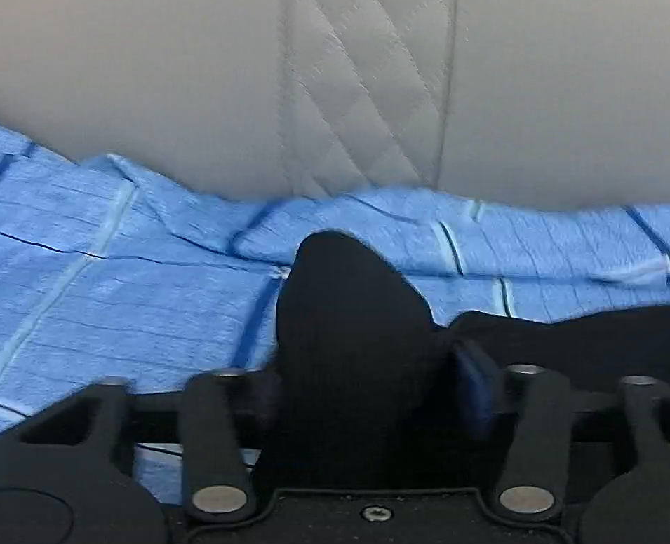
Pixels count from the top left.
The distance from the camera to the surface at (297, 30) is 9.7in.
Of the surface at (268, 542) and the surface at (106, 156), the camera is closer to the surface at (268, 542).
The segment joining the surface at (298, 132) and the surface at (500, 216) has a length of 4.4in.
The distance separating the surface at (97, 104) and the surface at (264, 158) is roughly 4.6in.
The camera depth at the surface at (97, 104) is 11.3in.
The z-distance from the camera to the surface at (298, 132) is 10.4in.
